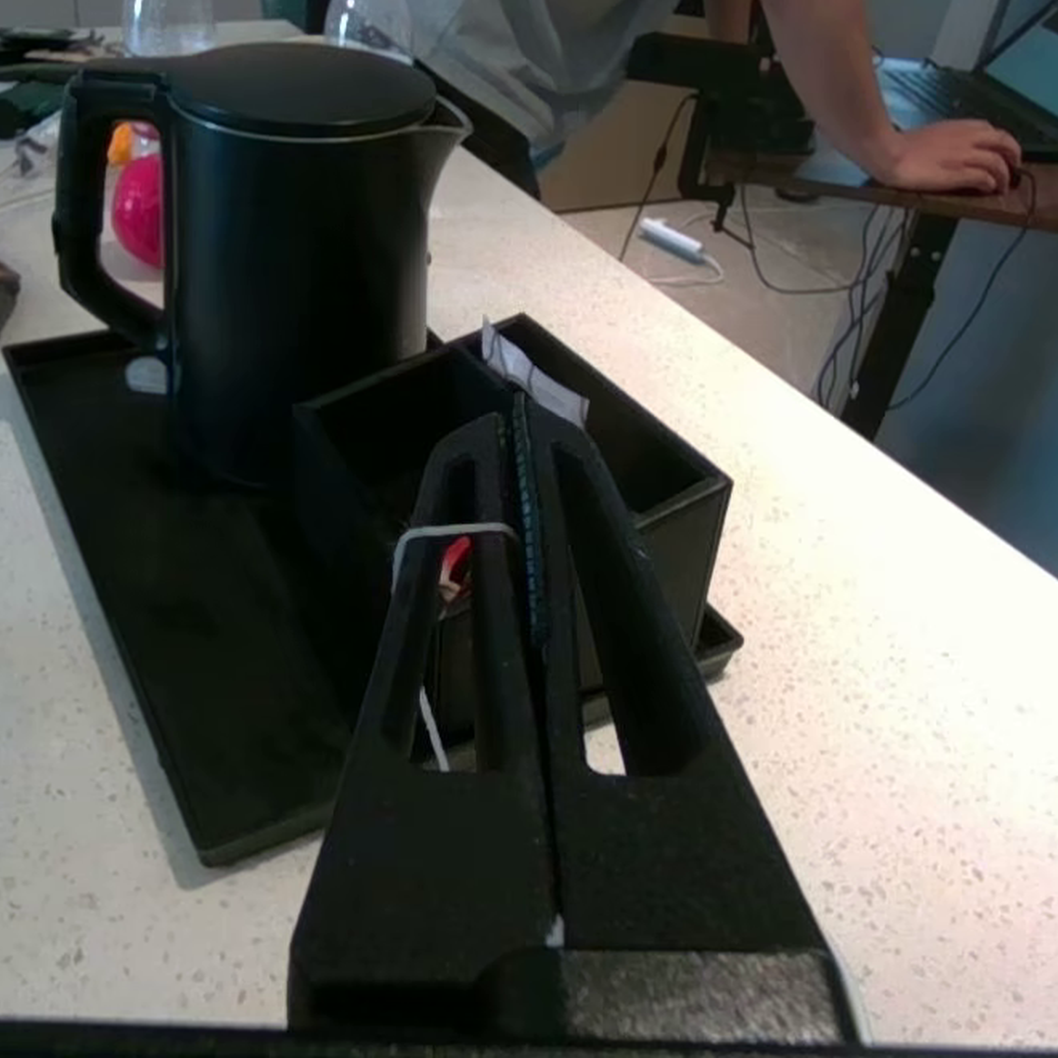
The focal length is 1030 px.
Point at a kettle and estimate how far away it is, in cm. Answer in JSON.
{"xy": [297, 239], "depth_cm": 45.0}
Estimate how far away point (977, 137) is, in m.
1.083
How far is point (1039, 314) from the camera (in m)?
1.558
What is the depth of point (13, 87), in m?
0.974
